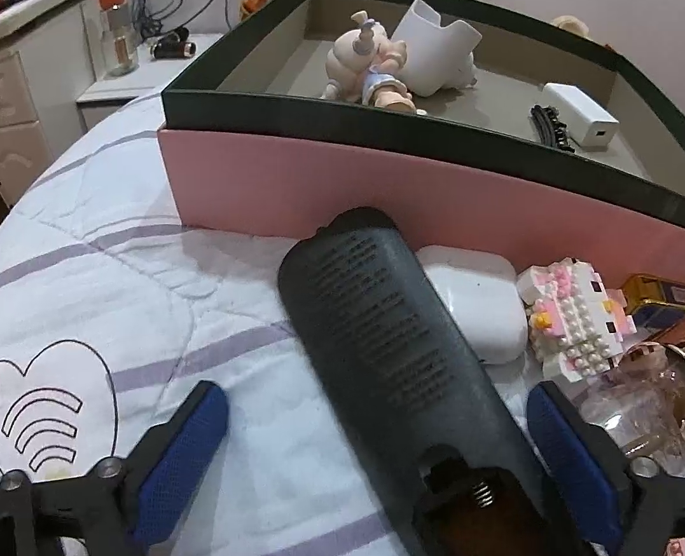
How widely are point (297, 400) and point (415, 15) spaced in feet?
0.725

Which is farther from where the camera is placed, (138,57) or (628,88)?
(138,57)

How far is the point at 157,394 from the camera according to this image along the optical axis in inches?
4.25

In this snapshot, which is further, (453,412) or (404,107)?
(404,107)

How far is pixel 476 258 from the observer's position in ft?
0.442

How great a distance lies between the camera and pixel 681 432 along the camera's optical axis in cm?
8.6

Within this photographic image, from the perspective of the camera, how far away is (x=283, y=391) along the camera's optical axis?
114 mm

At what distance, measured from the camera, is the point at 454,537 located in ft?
0.229

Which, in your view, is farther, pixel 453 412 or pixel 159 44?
pixel 159 44

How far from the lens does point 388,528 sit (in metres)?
0.092

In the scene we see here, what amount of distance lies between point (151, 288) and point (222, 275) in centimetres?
2.7

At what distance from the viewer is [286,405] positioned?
0.367 feet

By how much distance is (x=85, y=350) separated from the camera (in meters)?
0.112

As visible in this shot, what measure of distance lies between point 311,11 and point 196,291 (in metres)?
0.256

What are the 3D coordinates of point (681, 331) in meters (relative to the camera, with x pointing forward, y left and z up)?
(0.102, -0.123, -0.020)

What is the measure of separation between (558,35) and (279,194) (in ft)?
0.957

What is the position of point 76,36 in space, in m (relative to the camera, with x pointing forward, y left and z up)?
(0.659, 0.672, 0.586)

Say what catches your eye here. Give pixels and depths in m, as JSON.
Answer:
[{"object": "pink box", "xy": [447, 189], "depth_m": 0.122}, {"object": "black remote", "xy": [402, 367], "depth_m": 0.102}, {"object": "white earbud case", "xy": [479, 310], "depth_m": 0.120}]
